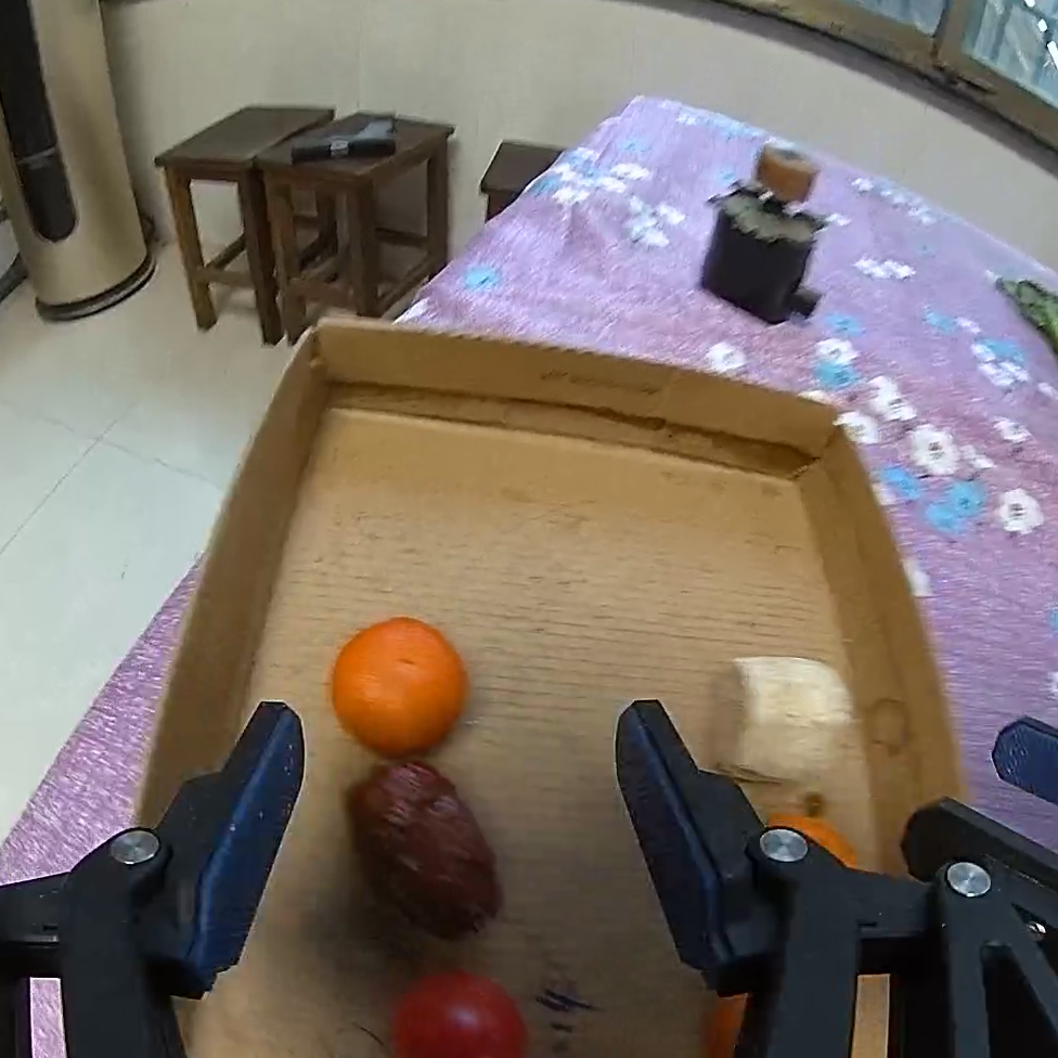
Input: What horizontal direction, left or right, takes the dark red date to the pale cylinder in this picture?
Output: Right.
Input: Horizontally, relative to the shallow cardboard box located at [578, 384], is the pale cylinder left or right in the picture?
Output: Right.
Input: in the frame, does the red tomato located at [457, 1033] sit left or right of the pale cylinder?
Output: Left.
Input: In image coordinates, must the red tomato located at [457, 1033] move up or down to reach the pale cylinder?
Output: Up.
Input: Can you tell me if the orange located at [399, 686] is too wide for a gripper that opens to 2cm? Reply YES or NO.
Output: YES.
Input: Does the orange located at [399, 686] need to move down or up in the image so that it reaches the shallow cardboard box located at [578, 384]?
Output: Up.
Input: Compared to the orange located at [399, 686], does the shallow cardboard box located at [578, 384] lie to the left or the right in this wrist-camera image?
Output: Right.
